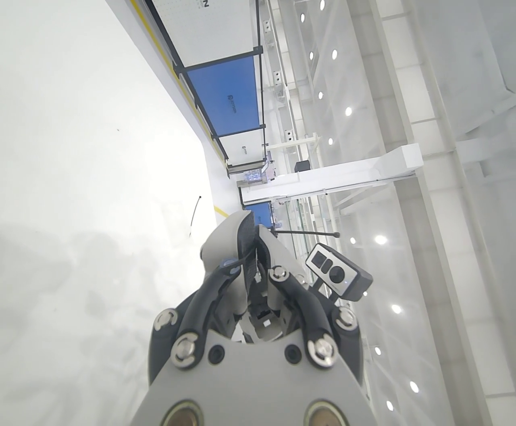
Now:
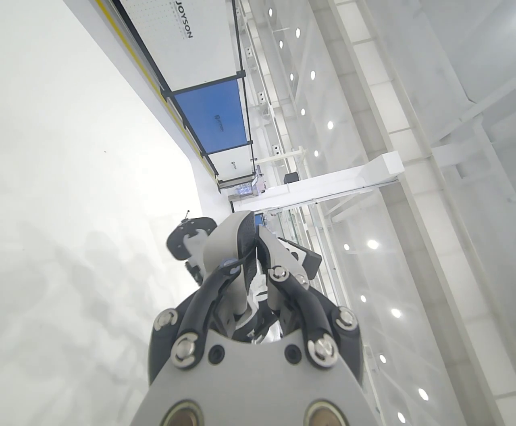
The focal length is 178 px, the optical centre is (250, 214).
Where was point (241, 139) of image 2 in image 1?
[253, 122]
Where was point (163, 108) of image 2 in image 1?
[176, 85]
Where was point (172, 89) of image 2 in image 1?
[185, 65]
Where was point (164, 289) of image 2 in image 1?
[173, 273]
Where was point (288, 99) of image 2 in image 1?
[305, 80]
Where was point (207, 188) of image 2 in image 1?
[216, 173]
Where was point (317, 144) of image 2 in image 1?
[332, 131]
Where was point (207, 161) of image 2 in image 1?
[217, 144]
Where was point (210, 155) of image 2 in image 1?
[221, 138]
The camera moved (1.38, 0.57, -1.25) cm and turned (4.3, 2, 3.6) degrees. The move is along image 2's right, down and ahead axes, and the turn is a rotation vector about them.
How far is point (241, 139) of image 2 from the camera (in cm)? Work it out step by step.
Same point in image 1: (253, 122)
Lens distortion: small
With the camera's turn undone = (253, 122) rotated by (-4.3, -2, -3.6) degrees = (242, 138)
Disparity in x = 242 - 241 = 1 px, too small to triangulate
Depth by eye ≈ 221.8 cm
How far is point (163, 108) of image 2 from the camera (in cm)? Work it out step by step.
Same point in image 1: (176, 85)
Lens distortion: small
With the camera's turn undone = (176, 85) rotated by (-4.3, -2, -3.6) degrees = (165, 107)
Disparity in x = 165 - 163 = 2 px, too small to triangulate
Depth by eye ≈ 157.7 cm
